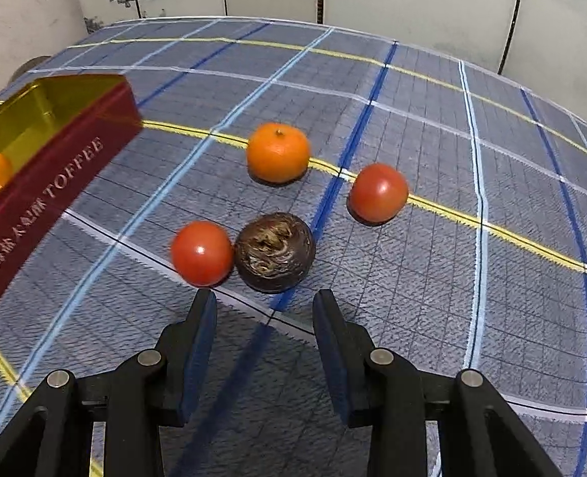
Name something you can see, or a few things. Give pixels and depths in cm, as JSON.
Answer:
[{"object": "mandarin", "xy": [277, 153], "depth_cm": 17.4}, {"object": "dark passion fruit", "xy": [273, 252], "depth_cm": 13.8}, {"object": "gold tin", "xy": [61, 172], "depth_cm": 16.4}, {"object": "tomato", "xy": [202, 252], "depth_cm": 13.5}]

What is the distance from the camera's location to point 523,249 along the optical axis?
168mm

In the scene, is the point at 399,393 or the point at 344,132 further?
the point at 344,132

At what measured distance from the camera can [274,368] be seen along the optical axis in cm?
12.8

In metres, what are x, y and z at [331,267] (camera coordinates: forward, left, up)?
(0.160, -0.020, -0.015)

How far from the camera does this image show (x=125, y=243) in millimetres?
164

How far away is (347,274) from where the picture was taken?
158 mm

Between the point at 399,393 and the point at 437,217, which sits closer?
the point at 399,393

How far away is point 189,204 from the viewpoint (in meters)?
0.183

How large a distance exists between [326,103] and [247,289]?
0.184 meters

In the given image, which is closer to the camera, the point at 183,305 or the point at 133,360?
the point at 133,360

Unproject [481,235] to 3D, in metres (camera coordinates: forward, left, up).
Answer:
(0.174, -0.121, 0.000)

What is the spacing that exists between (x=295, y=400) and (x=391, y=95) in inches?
10.76

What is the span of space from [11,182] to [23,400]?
12.6 cm

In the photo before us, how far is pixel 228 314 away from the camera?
0.143m

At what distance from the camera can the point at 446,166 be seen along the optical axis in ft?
0.695

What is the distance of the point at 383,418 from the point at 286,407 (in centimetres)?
7.1

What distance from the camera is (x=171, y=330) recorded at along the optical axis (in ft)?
0.288
